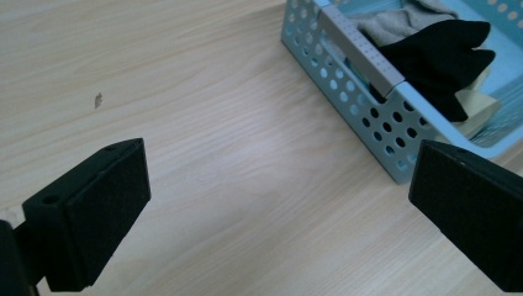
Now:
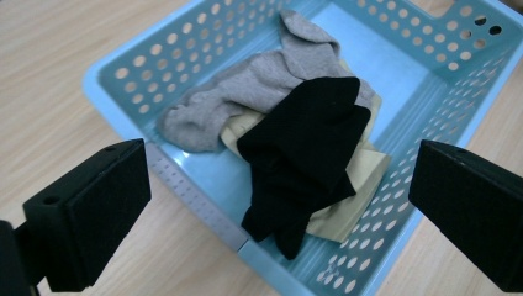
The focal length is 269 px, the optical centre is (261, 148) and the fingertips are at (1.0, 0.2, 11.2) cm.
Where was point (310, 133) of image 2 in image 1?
[445, 46]
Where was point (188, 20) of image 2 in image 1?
out of view
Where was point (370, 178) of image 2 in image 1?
[480, 113]
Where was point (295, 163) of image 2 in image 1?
[433, 61]
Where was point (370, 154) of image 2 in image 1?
[482, 97]
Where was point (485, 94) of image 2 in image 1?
out of view
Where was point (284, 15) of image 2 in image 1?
out of view
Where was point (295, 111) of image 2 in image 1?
[432, 33]
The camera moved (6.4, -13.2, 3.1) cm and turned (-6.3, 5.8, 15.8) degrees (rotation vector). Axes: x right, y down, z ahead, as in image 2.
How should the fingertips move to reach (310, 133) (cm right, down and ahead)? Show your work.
Match in image 1: (445, 46)
Lens distortion: small
With the camera's turn undone = (445, 46) rotated by (6.3, -5.8, -15.8) degrees = (379, -26)
Disparity in y = -26 - 133 = -159 px
Pixels from centre = -26 - 148 = -174 px
Depth = (focal length × move down - pixels from centre × move ahead) / disparity = (269 × (-13.2) - (-174) × 3.1) / (-159) = (-3550.8 - (-539.4)) / (-159) = -3011.4 / (-159) = 18.9 cm
Right of the camera = (x - centre x) × depth / focal length = (310 - 261) × 18.9 / 269 = 3.4 cm
Down from the camera = (y - centre y) × depth / focal length = (133 - 148) × 18.9 / 269 = -1.1 cm
Offset = (right, down, depth) - fingertips = (3.4, -1.1, 18.9) - (1.0, 0.2, 11.2) = (2.4, -1.3, 7.7) cm
Would closing now pinch that exact spot? no
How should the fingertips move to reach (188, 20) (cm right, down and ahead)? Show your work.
Match in image 1: out of view, so can't triangulate
Depth by eye ≈ 20.2 cm
Right of the camera = (x - centre x) × depth / focal length = (188 - 261) × 20.2 / 269 = -5.5 cm
Down from the camera = (y - centre y) × depth / focal length = (20 - 148) × 20.2 / 269 = -9.6 cm
Offset = (right, down, depth) - fingertips = (-5.5, -9.6, 20.2) - (1.0, 0.2, 11.2) = (-6.5, -9.8, 9.0) cm
Would closing now pinch that exact spot? no
